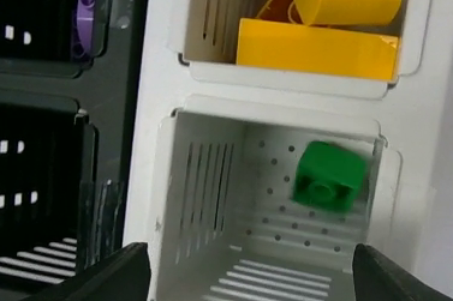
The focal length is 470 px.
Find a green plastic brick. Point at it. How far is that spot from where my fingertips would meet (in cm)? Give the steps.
Where the fingertips would meet: pixel (249, 256), depth ≈ 14.9 cm
Green plastic brick: pixel (329, 178), depth ≈ 24.1 cm
Forward = object depth - fingertip depth = 24.1 - 14.9 = 9.2 cm
Right of the fingertips ≈ 3.7 cm
Down from the fingertips ≈ -2.8 cm
Distance = sqrt(forward^2 + right^2 + down^2) = sqrt(9.2^2 + 3.7^2 + (-2.8)^2) = 10.3 cm
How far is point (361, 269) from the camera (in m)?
0.136
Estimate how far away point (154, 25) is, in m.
0.169
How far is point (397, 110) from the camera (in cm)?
15.5
